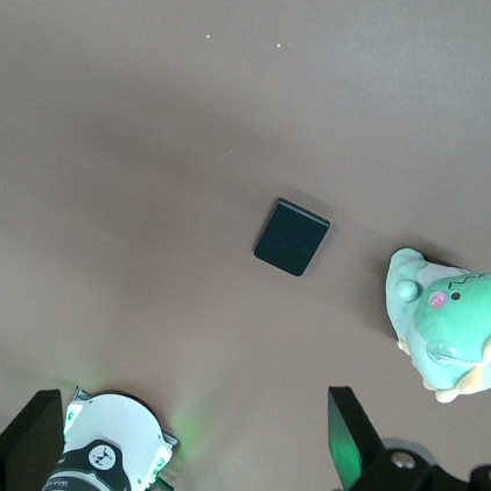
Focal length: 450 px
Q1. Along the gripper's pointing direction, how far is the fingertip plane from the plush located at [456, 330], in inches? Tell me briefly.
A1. Something like 9.5 inches.

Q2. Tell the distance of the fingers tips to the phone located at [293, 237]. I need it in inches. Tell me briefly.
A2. 17.0 inches away.

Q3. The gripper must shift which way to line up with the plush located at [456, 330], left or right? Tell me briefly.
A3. Right for the plush located at [456, 330].

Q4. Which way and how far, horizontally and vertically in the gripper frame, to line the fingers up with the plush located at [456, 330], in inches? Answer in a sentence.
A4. It's 8.9 inches right and 2.4 inches down in the gripper's frame.

